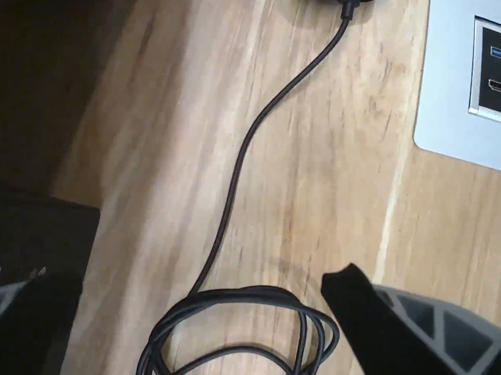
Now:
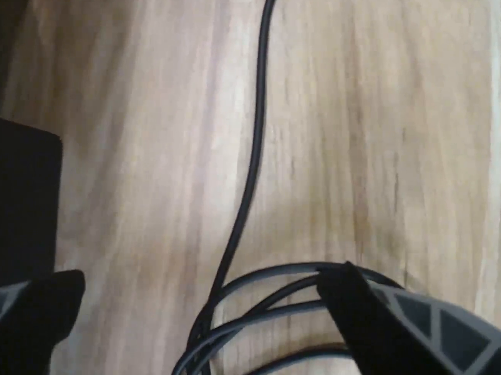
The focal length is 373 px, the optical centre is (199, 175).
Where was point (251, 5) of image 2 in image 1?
[231, 137]
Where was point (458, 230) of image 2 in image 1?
hidden
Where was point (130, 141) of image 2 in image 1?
[129, 216]
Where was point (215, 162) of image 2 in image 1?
[188, 242]
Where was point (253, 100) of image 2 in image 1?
[221, 203]
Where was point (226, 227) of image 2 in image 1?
[189, 287]
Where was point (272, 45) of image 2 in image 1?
[240, 168]
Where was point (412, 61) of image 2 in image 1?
[332, 195]
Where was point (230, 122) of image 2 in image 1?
[203, 216]
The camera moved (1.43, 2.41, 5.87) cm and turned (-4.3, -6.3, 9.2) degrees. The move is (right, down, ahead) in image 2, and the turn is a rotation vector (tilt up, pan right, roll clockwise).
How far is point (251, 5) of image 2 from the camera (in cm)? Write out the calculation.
Match in image 1: (231, 137)
Lens distortion: small
With the camera's turn undone = (231, 137) rotated by (4.3, 6.3, -9.2) degrees = (264, 100)
Disparity in y = 100 - 5 = 95 px
Pixels from centre = 100 - 175 = -75 px
Depth = (focal length * move down - pixels from centre * move ahead) / disparity = (373 * 2.41 - (-75) * 5.87) / 95 = (898.93 - (-440.25)) / 95 = 1339.18 / 95 = 14.1 cm
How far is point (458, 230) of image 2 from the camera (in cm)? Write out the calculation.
Match in image 1: hidden, so can't triangulate
Depth: about 12.2 cm
